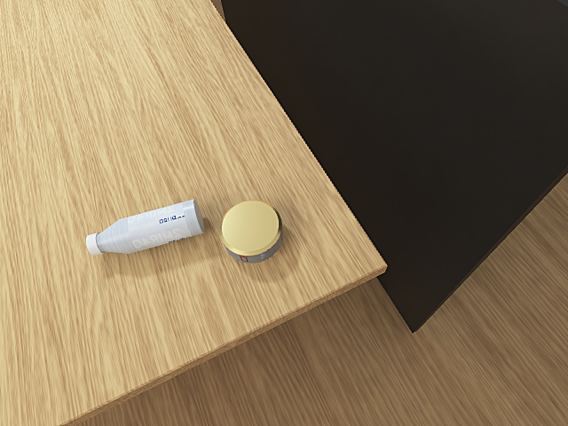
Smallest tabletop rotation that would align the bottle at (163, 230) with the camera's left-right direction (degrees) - 15°
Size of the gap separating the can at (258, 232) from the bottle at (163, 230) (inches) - 1.0 in
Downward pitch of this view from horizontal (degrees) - 60°
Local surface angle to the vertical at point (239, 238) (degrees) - 90°
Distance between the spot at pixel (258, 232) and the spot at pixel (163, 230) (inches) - 5.0 in
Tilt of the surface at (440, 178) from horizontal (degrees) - 90°
